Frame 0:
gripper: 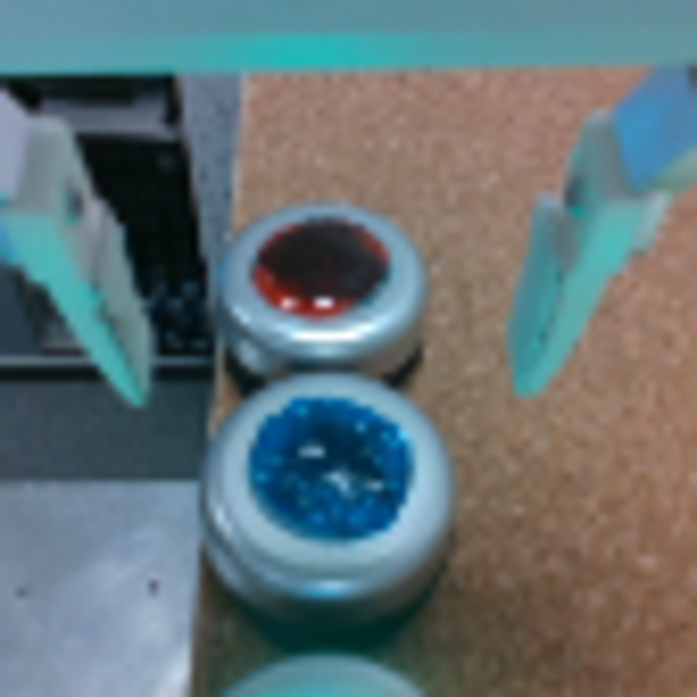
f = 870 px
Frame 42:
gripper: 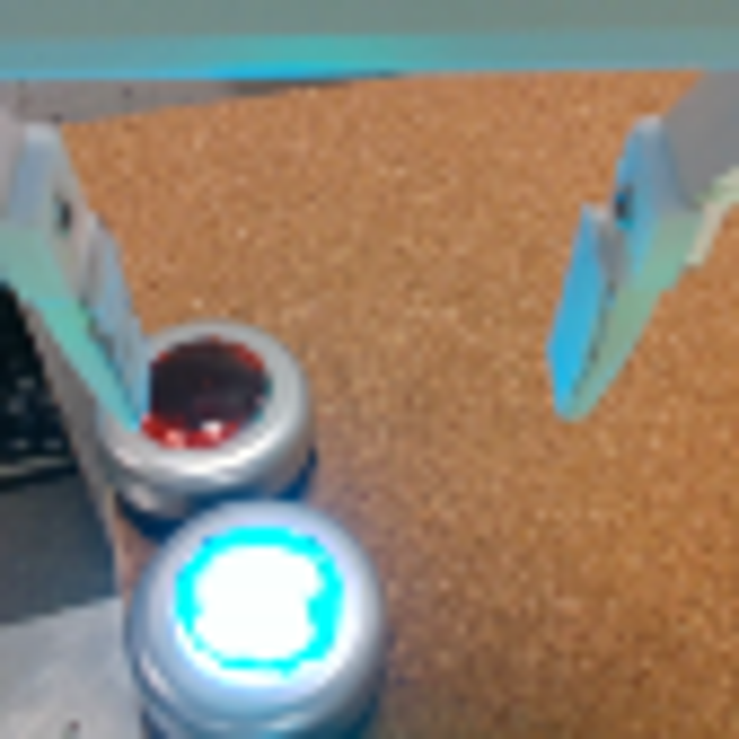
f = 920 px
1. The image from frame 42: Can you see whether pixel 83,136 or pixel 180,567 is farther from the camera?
Pixel 83,136, it's more distant.
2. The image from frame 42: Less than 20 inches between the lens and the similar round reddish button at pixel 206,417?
Yes.
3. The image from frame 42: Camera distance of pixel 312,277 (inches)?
Close to 14.5 inches.
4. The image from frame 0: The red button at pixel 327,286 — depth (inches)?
Its depth is about 10.3 inches.
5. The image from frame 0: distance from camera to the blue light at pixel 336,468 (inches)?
Roughly 8.8 inches from the viewpoint.
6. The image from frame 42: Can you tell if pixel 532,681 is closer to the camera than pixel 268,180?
Yes.
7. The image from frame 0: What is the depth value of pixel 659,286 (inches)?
12.6 inches or so.
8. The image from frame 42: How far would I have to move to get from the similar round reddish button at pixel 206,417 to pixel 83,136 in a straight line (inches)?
Straight line: 8.3 inches.
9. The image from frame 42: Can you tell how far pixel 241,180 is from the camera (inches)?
Somewhere near 16.0 inches.
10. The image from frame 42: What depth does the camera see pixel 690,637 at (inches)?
10.7 inches from the camera.
